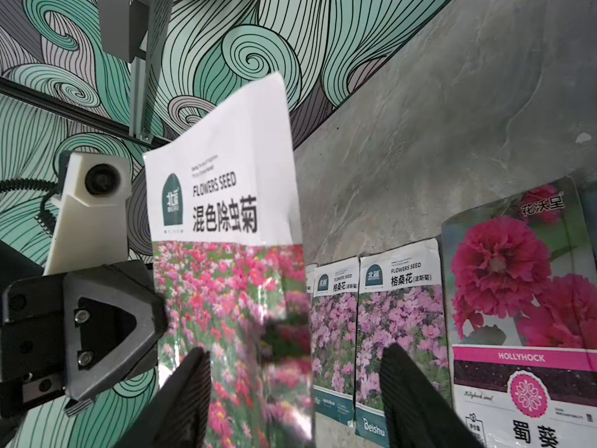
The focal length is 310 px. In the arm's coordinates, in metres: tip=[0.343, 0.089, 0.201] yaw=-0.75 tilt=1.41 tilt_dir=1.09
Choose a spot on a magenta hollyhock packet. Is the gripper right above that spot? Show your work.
Magenta hollyhock packet: at (546, 401)
Going straight down, the gripper lands at: (289, 361)
Offset right in the picture: about -0.022 m (measured parallel to the ground, though from here the point appears right of the landing spot)
Offset up in the picture: about 0.018 m (measured parallel to the ground, though from here the point appears below the landing spot)
Picture right, in the arm's axes = (cos(yaw), sin(yaw)) = (cos(-0.75), sin(-0.75)) = (0.732, -0.682)
Picture up, in the arm's axes = (-sin(yaw), cos(yaw)) = (0.682, 0.732)
Move = offset right * picture right + offset up * picture up = -0.022 * (0.732, -0.682) + 0.018 * (0.682, 0.732) = (-0.004, 0.028) m
New position = tip + move = (0.343, 0.089) + (-0.004, 0.028) = (0.339, 0.117) m
Distance to move = sqrt((-0.004)^2 + 0.028^2) = 0.028 m
Lined up (within 0.02 m)? 0.028 >= 0.02, so no
